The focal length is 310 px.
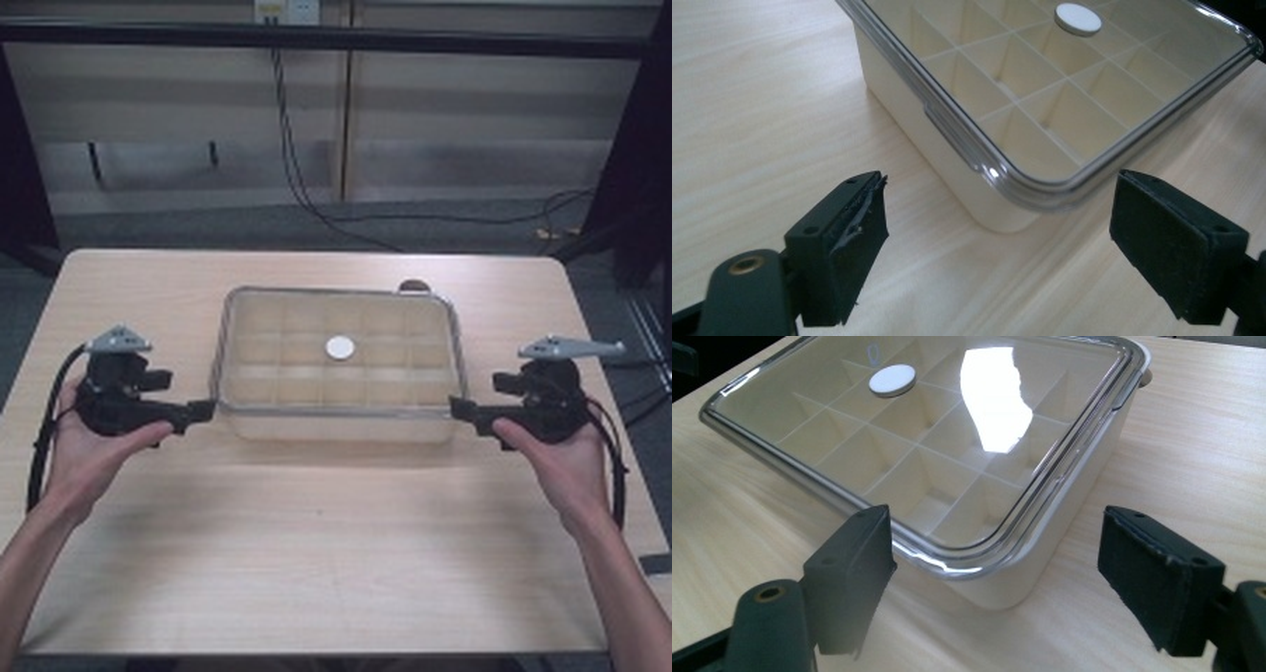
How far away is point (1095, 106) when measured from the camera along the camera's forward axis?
21.9 cm

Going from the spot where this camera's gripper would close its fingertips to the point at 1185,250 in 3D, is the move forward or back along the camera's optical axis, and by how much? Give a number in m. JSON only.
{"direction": "back", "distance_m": 0.046}

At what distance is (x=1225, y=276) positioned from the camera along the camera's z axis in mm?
64

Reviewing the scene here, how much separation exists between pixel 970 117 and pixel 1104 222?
14.1 cm

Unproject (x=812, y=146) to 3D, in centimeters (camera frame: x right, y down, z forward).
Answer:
(-10.8, -1.5, 21.0)

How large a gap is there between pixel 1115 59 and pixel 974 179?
0.190 meters

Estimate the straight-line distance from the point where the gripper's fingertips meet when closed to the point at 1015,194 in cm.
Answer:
1.9

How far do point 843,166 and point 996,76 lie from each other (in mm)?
156

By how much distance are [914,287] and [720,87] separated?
20.6cm

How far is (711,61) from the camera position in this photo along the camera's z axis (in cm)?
23.5

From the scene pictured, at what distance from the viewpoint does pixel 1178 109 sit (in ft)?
0.593

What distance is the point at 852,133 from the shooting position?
0.729ft

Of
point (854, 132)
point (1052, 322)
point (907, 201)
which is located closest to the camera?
point (1052, 322)

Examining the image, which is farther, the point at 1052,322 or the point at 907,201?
the point at 907,201

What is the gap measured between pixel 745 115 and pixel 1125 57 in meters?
0.317

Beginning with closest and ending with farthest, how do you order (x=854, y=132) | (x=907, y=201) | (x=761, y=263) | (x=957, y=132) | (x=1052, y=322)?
(x=761, y=263) → (x=957, y=132) → (x=1052, y=322) → (x=907, y=201) → (x=854, y=132)

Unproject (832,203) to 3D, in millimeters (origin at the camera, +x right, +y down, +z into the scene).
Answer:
(-34, 9, 76)

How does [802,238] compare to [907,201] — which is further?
[907,201]

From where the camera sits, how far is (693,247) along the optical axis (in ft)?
0.534

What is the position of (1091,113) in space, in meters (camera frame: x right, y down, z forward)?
(0.090, -0.040, 0.224)

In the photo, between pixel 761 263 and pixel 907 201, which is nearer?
pixel 761 263

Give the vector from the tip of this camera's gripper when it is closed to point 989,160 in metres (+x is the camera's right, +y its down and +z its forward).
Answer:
(-0.001, -0.011, 0.023)

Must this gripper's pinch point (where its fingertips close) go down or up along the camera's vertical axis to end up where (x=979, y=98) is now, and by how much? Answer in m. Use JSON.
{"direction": "up", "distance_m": 0.059}

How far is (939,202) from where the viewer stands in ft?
0.673

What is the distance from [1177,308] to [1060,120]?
0.194m

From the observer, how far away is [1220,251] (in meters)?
0.062

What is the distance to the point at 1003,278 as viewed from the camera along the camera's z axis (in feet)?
0.608
